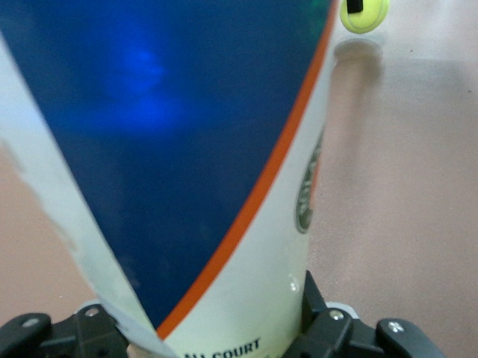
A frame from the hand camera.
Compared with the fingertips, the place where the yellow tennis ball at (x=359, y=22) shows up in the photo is higher.
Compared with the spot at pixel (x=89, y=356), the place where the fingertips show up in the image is higher.
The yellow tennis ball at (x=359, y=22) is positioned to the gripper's right.
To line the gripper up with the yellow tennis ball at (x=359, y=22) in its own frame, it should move 0.18 m right and 0.27 m up.
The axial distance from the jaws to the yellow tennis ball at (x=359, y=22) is 0.29 m.
